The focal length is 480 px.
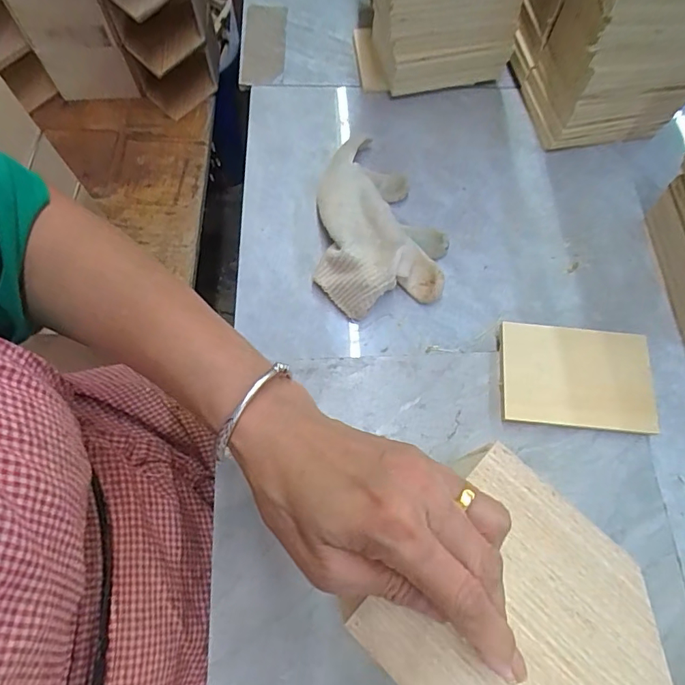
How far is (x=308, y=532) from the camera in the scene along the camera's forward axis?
0.197 m

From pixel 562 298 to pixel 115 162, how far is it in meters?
0.667

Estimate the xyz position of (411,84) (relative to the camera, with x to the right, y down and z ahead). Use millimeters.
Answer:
(65, -241, 450)

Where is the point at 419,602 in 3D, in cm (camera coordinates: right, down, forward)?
(3.2, 11.0, 20.3)

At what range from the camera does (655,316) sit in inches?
15.20

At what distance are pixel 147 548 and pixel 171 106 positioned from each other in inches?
28.02

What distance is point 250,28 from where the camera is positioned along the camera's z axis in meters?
0.473

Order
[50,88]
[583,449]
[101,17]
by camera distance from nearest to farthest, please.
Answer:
[583,449], [101,17], [50,88]

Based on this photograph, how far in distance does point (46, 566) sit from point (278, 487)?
0.329ft

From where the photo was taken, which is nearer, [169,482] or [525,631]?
[525,631]

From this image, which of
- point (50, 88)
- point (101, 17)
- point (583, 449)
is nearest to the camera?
point (583, 449)

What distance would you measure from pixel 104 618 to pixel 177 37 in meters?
0.694

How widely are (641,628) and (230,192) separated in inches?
47.57

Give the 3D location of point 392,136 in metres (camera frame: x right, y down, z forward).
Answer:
(0.045, -0.186, 0.435)

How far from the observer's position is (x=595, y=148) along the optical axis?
1.448 feet

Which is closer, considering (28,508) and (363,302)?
(28,508)

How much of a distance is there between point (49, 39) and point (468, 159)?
0.630 meters

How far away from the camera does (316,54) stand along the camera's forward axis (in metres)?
0.478

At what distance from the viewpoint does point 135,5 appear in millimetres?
605

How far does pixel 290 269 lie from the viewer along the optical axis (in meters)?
0.394

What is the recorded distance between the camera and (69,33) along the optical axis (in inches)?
26.38

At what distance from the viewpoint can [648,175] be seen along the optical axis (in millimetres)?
430

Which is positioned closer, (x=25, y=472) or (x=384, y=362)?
(x=25, y=472)
